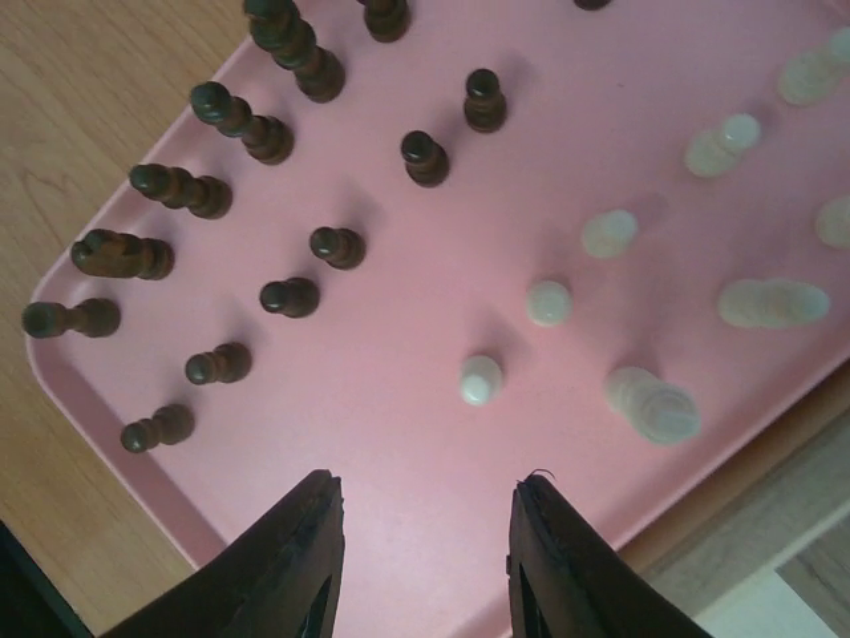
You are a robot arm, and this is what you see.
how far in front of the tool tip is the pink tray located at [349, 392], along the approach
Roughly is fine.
10 cm

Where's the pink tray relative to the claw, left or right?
left

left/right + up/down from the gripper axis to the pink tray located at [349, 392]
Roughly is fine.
left by 3 cm / down by 4 cm

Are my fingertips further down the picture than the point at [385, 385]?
yes

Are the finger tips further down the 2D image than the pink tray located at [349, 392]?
yes

